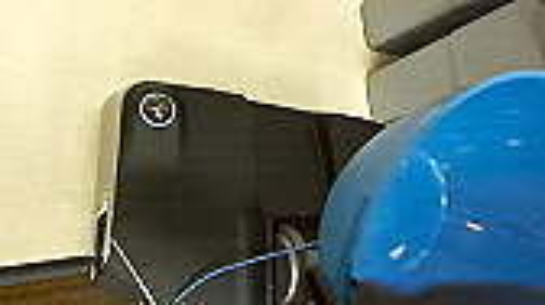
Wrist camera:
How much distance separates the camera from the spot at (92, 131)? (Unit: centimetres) The camera is 68.9 cm from the spot at (92, 131).
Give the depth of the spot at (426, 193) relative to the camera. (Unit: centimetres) 18.9 cm from the camera.
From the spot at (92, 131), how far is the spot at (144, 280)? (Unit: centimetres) Around 43.8 cm.
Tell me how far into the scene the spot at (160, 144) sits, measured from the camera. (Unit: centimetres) Maybe 46.8 cm.
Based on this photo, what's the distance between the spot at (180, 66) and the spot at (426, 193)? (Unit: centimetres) ~75.6 cm
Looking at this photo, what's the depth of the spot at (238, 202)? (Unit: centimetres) I'd say 49.2 cm.
